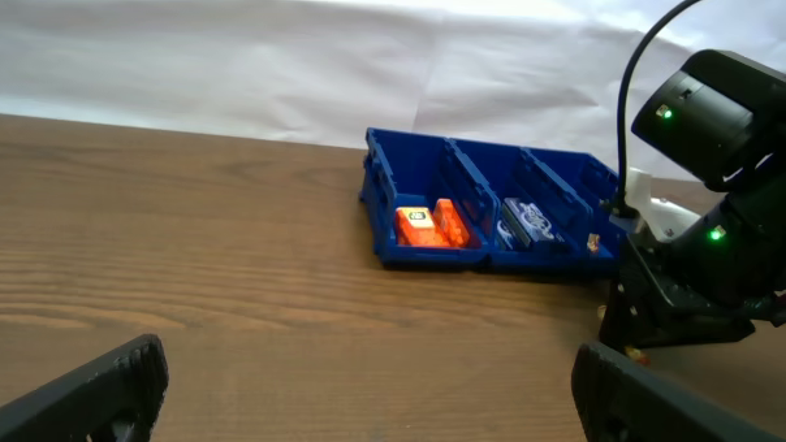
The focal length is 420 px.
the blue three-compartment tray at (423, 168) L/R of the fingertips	Right.
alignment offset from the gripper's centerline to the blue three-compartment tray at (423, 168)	0.049 meters to the right / 0.112 meters down.
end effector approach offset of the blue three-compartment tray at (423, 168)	0.415 meters.
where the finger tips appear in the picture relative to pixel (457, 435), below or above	Above.
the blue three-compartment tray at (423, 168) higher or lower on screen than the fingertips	Higher.
